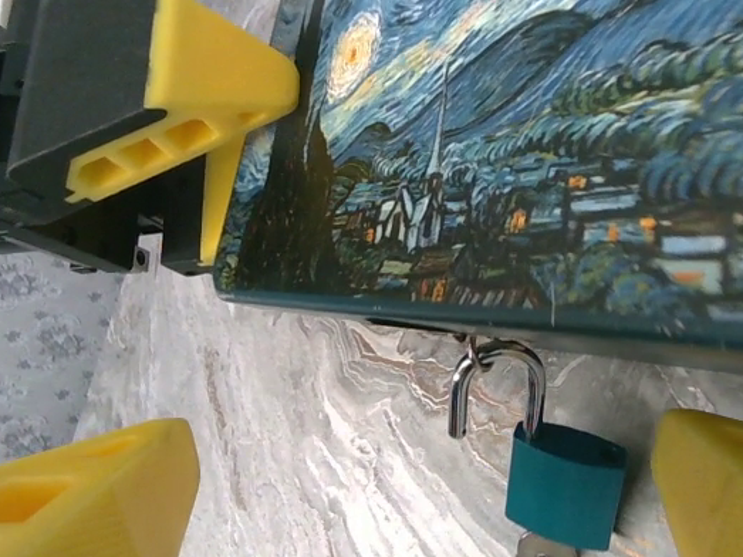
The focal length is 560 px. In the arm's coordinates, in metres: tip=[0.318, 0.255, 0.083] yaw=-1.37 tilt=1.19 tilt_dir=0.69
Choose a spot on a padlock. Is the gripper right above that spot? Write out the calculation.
Padlock: pixel (567, 486)
Where the gripper would land: (580, 460)
Gap right in the picture ≈ -0.003 m
Gap up in the picture ≈ -0.005 m
Picture right, in the arm's axes = (cos(yaw), sin(yaw)) = (cos(-1.37), sin(-1.37)) = (0.199, -0.980)
Picture up, in the arm's axes = (-sin(yaw), cos(yaw)) = (0.980, 0.199)
Move = gap right × picture right + gap up × picture up = -0.003 × (0.199, -0.980) + (-0.005) × (0.980, 0.199) = (-0.005, 0.002) m
Goal = tip + move = (0.318, 0.255) + (-0.005, 0.002) = (0.313, 0.257) m
Distance to move = √((-0.005)² + 0.002²) = 0.005 m
Lined up (within 0.02 m)? 0.005 < 0.02, so yes
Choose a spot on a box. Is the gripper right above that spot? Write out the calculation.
Box: pixel (601, 103)
Where the gripper would land: (580, 460)
Gap right in the picture ≈ 0.050 m
Gap up in the picture ≈ 0.033 m
Picture right, in the arm's axes = (cos(yaw), sin(yaw)) = (cos(-1.37), sin(-1.37)) = (0.199, -0.980)
Picture up, in the arm's axes = (-sin(yaw), cos(yaw)) = (0.980, 0.199)
Move = gap right × picture right + gap up × picture up = 0.050 × (0.199, -0.980) + 0.033 × (0.980, 0.199) = (0.042, -0.042) m
Goal = tip + move = (0.318, 0.255) + (0.042, -0.042) = (0.360, 0.213) m
Distance to move = √(0.042² + (-0.042)²) = 0.059 m
Lined up (within 0.02 m)? 0.059 ≥ 0.02, so no
